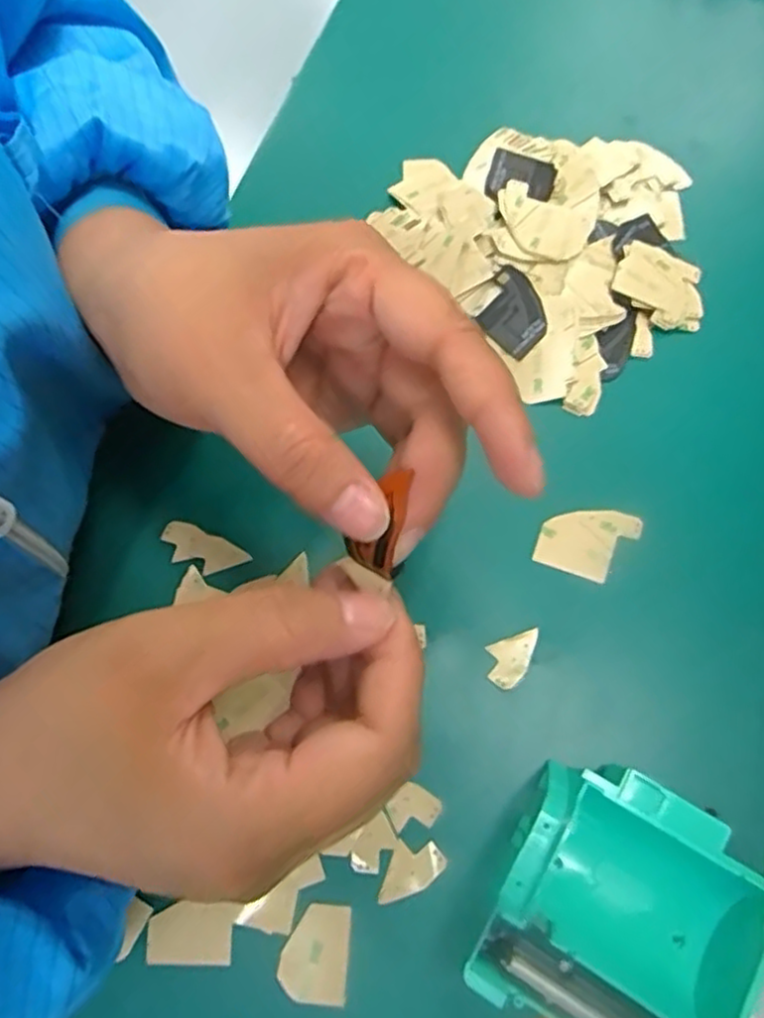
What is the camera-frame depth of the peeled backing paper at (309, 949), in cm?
23.9
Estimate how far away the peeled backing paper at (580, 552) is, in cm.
28.4
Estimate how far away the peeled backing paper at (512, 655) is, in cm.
26.8
